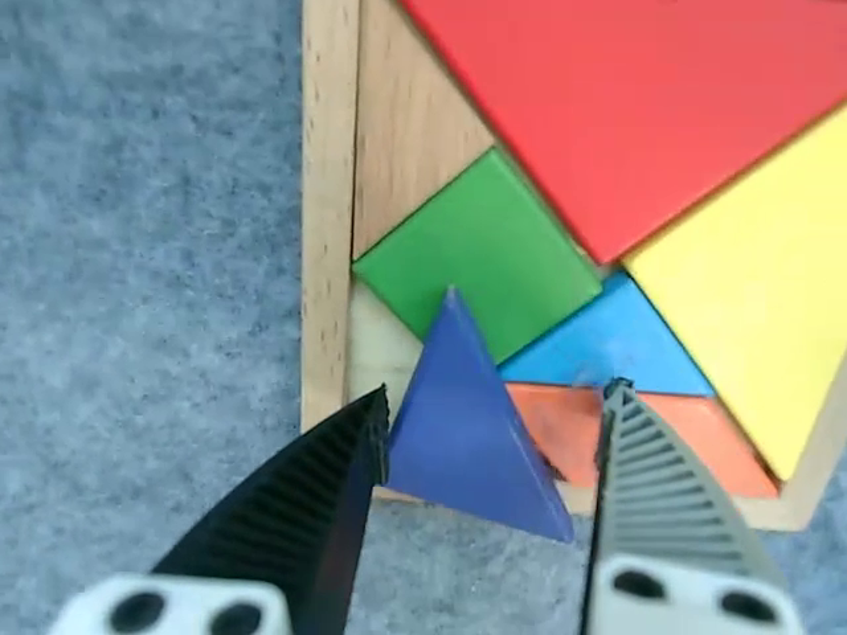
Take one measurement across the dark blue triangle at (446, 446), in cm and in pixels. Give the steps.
Physical size ~ 2.9 cm
Edges: (390, 475), (516, 411)
Size in the image = sqrt((516 - 390)**2 + (475 - 411)**2) = 141 px
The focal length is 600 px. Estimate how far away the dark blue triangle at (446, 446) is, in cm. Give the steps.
Distance = focal length * physical size / size in the image = 600 * 2.9 / 141 = 12.3 cm
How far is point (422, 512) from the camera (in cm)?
15.2
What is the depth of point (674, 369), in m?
0.12
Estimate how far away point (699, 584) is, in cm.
7.4
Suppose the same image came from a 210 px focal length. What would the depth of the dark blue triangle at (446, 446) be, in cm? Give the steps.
Distance = focal length * physical size / size in the image = 210 * 2.9 / 141 = 4.3 cm
